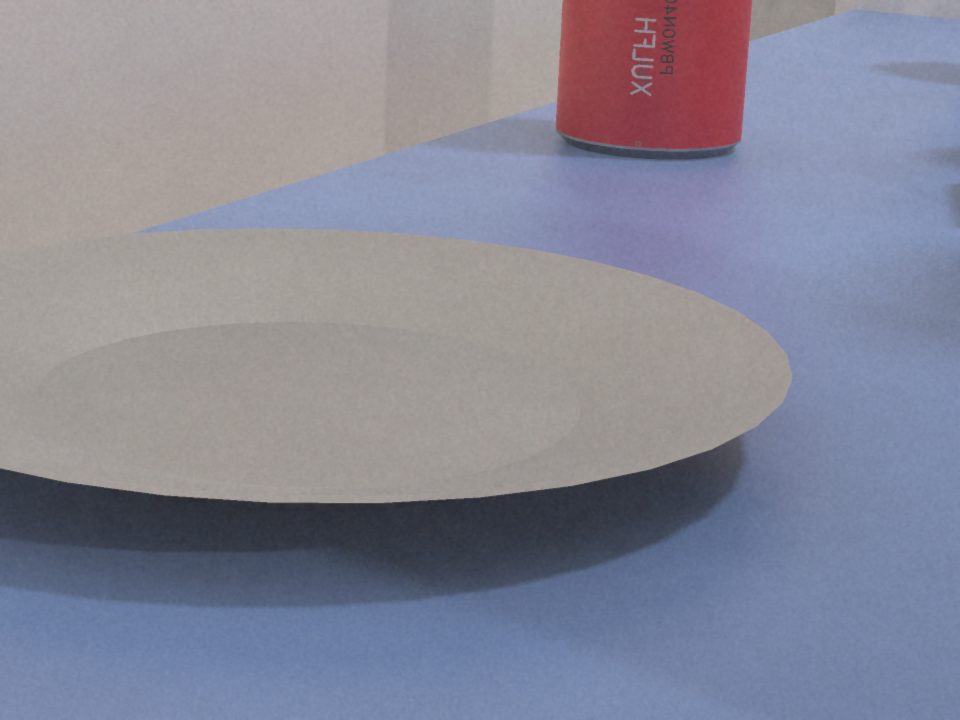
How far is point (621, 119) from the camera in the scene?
2.601 ft

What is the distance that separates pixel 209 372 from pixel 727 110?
0.36 m

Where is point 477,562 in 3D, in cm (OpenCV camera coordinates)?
(0.0, 3.8, 39.5)

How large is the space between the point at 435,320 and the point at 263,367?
0.191 ft

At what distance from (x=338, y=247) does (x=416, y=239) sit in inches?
0.86

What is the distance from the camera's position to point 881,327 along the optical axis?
57.3 cm

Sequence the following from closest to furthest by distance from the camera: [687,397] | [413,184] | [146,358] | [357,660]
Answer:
1. [357,660]
2. [687,397]
3. [146,358]
4. [413,184]

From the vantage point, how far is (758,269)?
2.076ft

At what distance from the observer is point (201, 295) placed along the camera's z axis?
21.29 inches

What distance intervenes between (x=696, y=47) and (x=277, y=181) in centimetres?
19.6

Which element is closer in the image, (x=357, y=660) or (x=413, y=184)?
(x=357, y=660)

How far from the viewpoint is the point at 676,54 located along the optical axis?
784mm

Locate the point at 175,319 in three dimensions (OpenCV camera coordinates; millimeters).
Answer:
(-78, -10, 529)

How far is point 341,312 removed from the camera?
542 mm

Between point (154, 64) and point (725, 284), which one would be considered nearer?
point (725, 284)

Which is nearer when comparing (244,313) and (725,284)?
(244,313)

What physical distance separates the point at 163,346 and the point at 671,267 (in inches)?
7.20

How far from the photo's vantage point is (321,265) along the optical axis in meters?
0.56

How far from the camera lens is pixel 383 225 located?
2.192ft

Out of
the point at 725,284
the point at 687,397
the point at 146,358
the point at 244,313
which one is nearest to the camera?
the point at 687,397

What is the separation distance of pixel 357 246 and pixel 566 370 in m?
0.09

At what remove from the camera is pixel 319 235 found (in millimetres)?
574

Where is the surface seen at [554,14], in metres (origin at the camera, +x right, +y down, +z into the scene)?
(0.040, -0.184, 1.108)
